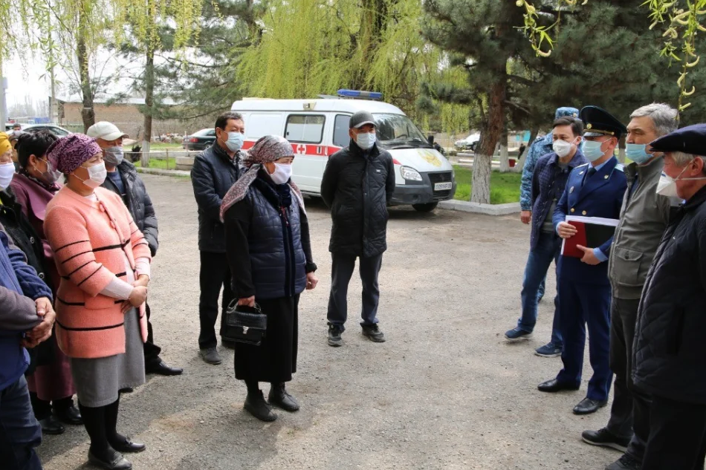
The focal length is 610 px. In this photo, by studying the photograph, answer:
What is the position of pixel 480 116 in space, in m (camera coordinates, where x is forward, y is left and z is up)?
(16.90, -3.49, 3.25)

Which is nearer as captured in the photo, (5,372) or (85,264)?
(5,372)

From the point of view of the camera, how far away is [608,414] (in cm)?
418

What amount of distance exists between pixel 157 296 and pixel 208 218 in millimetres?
2115

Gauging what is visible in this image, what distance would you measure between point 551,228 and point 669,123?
76.1 inches

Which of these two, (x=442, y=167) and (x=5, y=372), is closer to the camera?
(x=5, y=372)

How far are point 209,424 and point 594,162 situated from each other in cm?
317

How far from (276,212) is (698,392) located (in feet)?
8.35

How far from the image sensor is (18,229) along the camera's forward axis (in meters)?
3.23

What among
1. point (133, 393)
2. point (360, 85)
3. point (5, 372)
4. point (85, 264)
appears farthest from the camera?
point (360, 85)

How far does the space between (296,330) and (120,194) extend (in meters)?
1.64

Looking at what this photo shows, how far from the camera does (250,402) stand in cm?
407

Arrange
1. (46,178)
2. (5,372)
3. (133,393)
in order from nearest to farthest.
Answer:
1. (5,372)
2. (46,178)
3. (133,393)

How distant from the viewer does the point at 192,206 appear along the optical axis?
13422mm

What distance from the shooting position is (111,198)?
3423 millimetres

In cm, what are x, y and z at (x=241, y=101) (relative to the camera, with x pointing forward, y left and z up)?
(1496, 270, 324)

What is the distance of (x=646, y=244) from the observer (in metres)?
3.35

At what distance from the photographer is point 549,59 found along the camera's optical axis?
1222 cm

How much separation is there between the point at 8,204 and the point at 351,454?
93.9 inches

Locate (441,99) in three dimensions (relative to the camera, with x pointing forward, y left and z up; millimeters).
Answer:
(14144, -2034, 3110)

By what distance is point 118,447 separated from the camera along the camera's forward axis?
11.6 ft

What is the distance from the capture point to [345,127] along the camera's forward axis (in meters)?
12.6

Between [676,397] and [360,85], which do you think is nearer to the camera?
[676,397]
